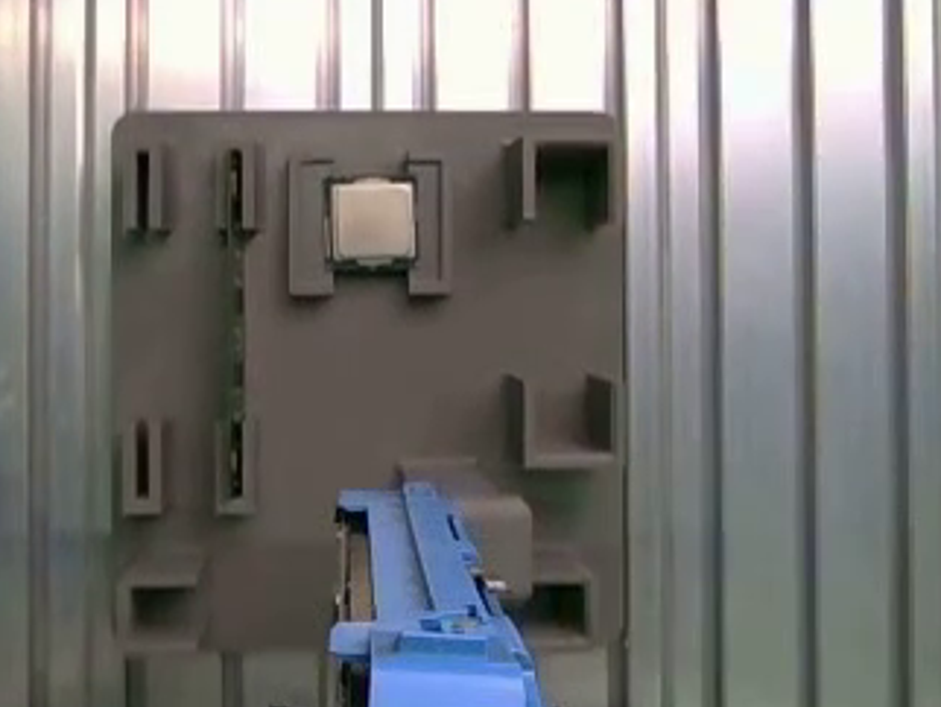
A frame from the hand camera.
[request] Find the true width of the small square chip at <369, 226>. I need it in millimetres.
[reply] 32
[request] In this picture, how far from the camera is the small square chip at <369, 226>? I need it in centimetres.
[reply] 45.6
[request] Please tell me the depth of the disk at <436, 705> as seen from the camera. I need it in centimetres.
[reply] 12.3
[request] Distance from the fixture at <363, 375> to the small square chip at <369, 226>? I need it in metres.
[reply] 0.060
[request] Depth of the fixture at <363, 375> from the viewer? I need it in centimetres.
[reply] 46.5
